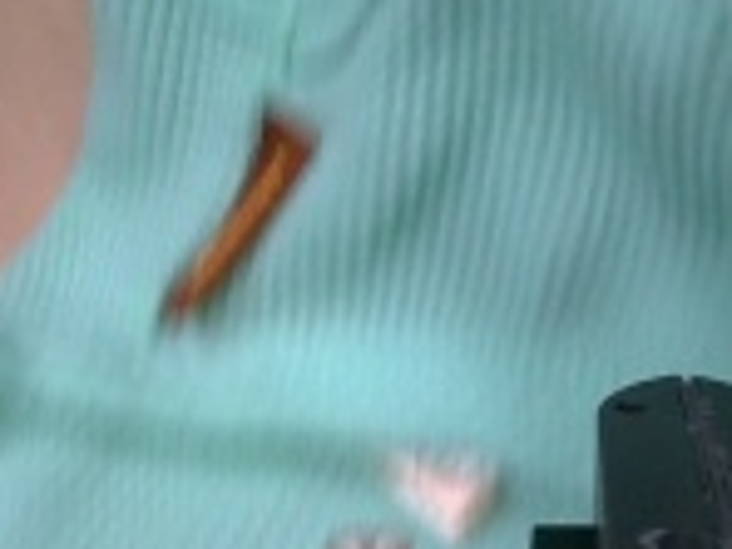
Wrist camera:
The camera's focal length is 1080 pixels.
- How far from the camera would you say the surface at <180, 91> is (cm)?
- 19.4 cm
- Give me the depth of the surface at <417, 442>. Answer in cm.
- 14.7 cm
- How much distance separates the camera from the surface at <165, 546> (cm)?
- 14.7 cm
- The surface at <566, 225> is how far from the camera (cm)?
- 15.0 cm
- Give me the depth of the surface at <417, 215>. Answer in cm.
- 16.2 cm
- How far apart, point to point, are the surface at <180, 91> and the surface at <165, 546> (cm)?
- 8.1 cm
